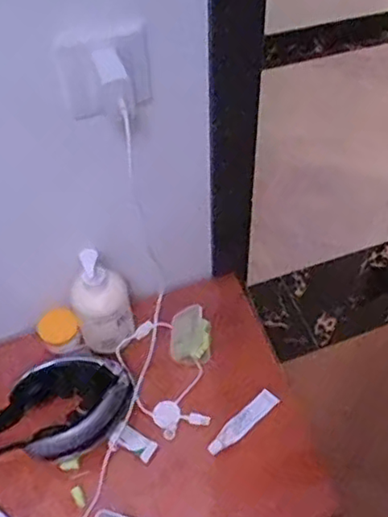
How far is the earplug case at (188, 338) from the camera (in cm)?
91.7
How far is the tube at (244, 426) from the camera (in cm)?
86.9
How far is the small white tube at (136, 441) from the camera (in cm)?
83.5
